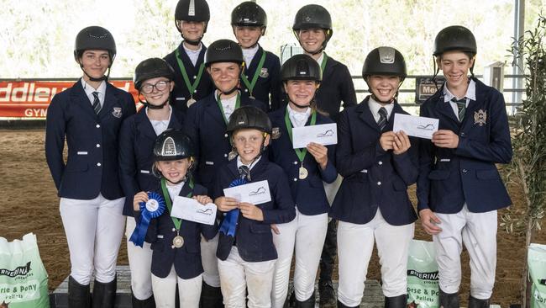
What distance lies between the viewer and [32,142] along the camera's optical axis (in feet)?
39.1

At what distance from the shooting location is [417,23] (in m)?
18.4

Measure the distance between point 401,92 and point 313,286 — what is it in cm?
1197

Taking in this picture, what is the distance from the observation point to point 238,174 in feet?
10.5

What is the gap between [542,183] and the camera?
3451 mm

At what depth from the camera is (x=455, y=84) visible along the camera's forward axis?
10.7ft

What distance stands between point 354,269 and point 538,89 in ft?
4.95

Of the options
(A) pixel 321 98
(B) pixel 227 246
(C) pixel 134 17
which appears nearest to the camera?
(B) pixel 227 246

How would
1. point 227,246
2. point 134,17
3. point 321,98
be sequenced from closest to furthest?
point 227,246 → point 321,98 → point 134,17

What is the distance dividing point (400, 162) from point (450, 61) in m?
0.65

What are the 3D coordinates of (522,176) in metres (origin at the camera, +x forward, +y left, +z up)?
(3.49, -1.50, -0.13)

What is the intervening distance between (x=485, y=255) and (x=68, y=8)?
57.8 ft

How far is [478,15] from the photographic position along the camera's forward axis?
717 inches

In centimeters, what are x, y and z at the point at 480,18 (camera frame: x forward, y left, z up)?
(1814, -647, 422)

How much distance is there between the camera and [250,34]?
4.06m

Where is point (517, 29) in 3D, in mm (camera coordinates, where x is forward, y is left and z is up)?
(13352, -5635, 2851)

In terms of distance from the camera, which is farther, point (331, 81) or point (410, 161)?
point (331, 81)

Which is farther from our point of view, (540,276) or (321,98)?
(321,98)

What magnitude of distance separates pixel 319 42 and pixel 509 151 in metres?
1.44

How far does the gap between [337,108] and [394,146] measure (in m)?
0.98

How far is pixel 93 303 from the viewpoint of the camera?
11.8 ft

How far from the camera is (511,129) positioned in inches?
165
